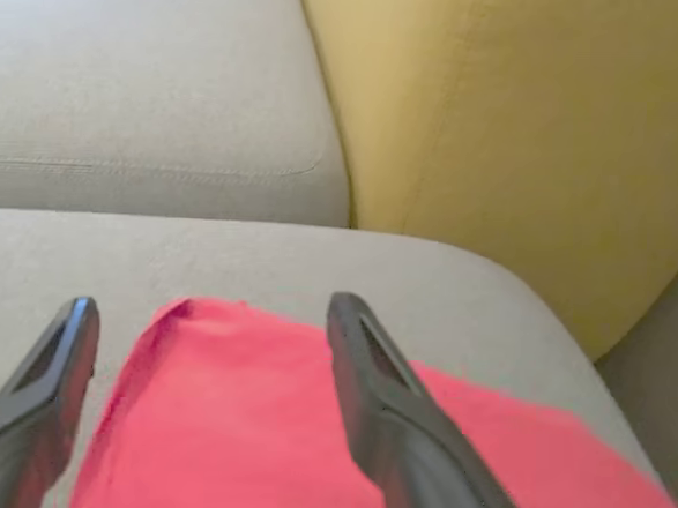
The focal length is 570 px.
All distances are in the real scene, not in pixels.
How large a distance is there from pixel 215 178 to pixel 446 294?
235 mm

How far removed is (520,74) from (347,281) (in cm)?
20.3

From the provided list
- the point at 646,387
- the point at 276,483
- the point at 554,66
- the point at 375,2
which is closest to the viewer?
the point at 276,483

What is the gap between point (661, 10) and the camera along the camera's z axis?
0.427m

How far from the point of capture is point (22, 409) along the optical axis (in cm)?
7.1

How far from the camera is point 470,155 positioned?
1.620 ft

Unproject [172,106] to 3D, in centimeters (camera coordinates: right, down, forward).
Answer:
(-16.2, -14.6, 54.2)

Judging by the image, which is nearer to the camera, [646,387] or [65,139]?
[65,139]

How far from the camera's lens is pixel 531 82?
1.487ft

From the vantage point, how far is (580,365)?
38.6cm

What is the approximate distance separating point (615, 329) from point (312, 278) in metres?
0.417

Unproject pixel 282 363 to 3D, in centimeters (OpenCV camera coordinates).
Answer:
(-2.2, 4.3, 22.6)

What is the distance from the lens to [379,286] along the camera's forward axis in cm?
38.3

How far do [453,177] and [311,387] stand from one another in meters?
0.327

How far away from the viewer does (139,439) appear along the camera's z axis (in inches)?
8.08

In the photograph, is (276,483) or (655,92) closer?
(276,483)

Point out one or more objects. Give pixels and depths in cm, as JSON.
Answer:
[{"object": "yellow backrest", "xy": [561, 38], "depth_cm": 43.4}, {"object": "garment", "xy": [226, 476], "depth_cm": 19.2}]

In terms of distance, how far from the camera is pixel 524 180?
1.665 ft
